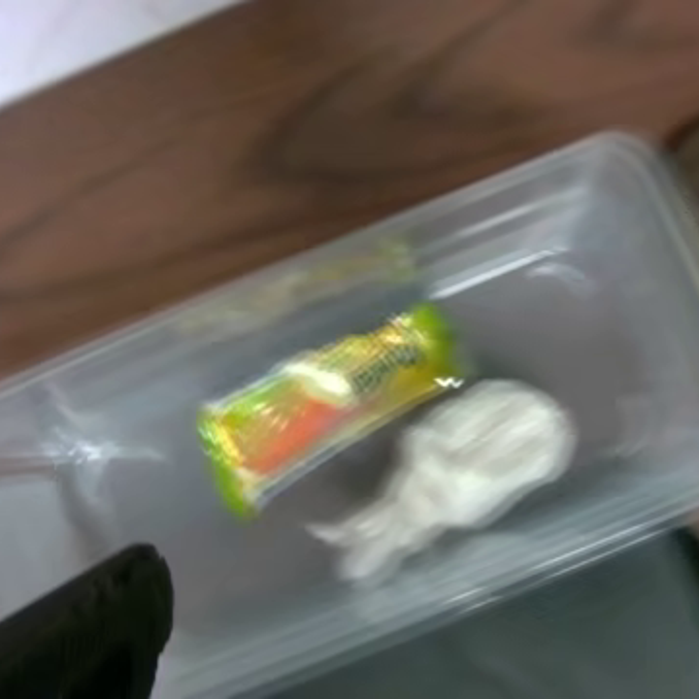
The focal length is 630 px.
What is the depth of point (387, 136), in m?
0.343
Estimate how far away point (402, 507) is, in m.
0.277
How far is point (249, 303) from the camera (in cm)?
30.3
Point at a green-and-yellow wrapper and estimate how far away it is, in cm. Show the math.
Pixel: (340, 389)
Endpoints: (211, 469), (451, 337)
Apparent size = √((451 - 211)² + (469 - 337)²) = 274 px
Real size ≈ 13.5 cm
Depth = focal length · real size / apparent size = 630 · 13.5 / 274 = 31.0 cm
